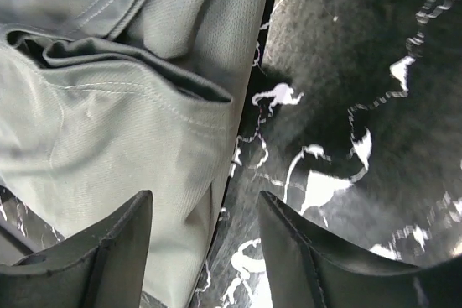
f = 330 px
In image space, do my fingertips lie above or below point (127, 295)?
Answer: Above.
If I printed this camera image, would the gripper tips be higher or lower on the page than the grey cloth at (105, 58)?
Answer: Lower.
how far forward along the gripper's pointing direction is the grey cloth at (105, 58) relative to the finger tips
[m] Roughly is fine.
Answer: Approximately 0.06 metres.
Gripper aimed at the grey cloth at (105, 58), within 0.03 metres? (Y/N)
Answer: N.
